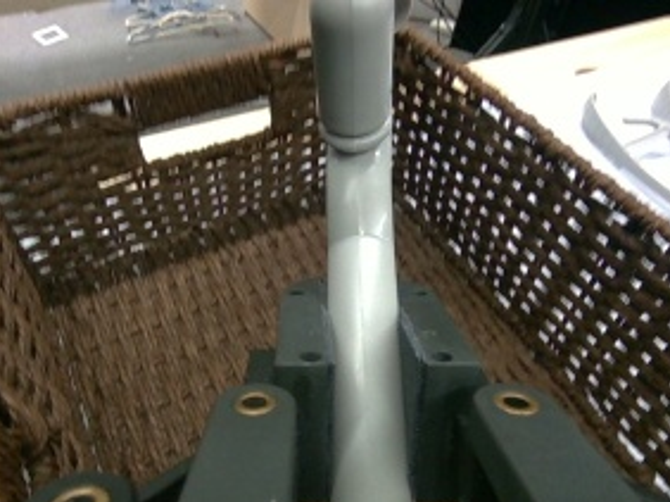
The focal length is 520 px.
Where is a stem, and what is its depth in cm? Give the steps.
Position in the image: (359, 310)
Edge pixels: (329, 286), (395, 284)
Size in the image = sqrt((395 - 329)**2 + (286 - 284)**2) = 66 px
Actual size ~ 1.3 cm
Depth = focal length * actual size / size in the image = 520 * 1.3 / 66 = 10.2 cm
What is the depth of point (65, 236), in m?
0.291
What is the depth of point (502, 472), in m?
0.061
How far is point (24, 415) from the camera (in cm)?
18.0
